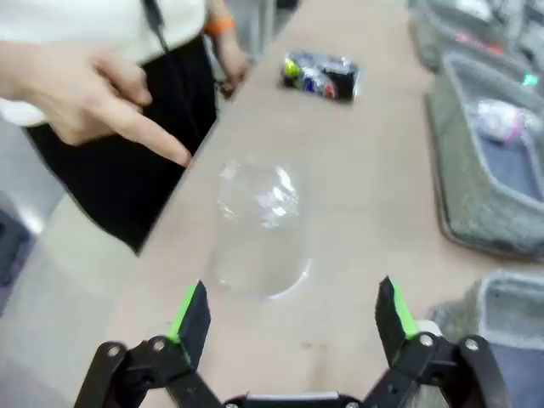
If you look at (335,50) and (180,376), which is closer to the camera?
(180,376)

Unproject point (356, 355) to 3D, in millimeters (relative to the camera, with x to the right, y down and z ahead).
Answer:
(66, 120, 229)

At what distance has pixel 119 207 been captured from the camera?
45.8cm

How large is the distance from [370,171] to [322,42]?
12.66 inches

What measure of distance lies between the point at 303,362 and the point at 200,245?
0.14m

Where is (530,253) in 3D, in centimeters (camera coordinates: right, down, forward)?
(28.6, 4.9, 25.9)

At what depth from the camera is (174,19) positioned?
12.94 inches

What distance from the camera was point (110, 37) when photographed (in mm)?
272

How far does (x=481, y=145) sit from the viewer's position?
368 millimetres

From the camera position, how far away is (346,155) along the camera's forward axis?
350 millimetres

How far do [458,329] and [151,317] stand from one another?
24.9 centimetres

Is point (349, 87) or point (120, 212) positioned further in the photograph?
point (120, 212)

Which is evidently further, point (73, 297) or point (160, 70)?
point (73, 297)

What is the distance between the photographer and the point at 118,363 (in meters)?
0.08

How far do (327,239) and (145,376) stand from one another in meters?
0.22

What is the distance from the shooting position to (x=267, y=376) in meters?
0.22

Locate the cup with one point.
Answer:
(259, 230)

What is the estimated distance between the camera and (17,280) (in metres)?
1.14
